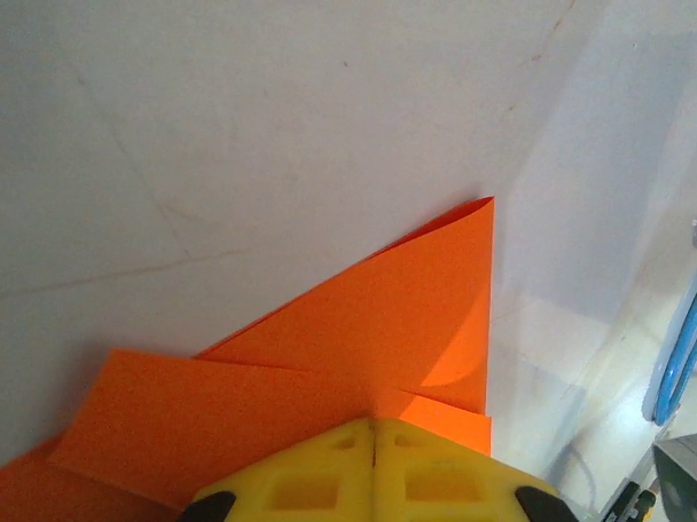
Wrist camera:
- gripper translation to the bright orange paper sheet at x=385, y=340: right 0.1 inches, then up 0.9 inches, then forward 0.1 inches
